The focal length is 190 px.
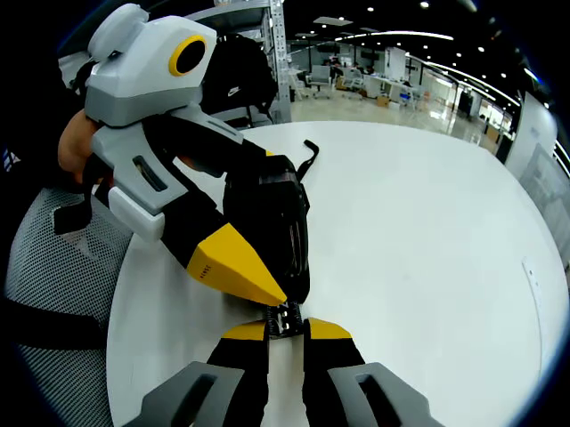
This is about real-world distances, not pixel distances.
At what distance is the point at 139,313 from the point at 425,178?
0.398 metres

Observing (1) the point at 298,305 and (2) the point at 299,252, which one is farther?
(1) the point at 298,305

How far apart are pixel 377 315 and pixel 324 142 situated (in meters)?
0.274

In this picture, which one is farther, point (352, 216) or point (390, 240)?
point (352, 216)

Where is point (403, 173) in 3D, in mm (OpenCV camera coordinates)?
(169, -79, 231)

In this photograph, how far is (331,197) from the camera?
0.202m

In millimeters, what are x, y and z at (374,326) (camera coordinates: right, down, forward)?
(64, 74, 116)

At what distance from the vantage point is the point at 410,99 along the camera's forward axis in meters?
2.870

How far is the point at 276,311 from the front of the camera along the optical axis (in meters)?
0.117

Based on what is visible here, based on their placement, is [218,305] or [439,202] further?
[439,202]

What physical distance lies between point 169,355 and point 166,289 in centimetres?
6.4

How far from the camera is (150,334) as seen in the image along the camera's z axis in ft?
0.372

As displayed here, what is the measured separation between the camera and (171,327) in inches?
4.76

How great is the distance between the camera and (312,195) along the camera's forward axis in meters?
0.206

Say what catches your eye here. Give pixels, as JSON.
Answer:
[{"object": "grey mesh chair", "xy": [52, 268]}]

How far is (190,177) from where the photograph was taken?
278mm

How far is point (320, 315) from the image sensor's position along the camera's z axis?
12.7cm

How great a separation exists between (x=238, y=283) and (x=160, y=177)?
0.061 metres
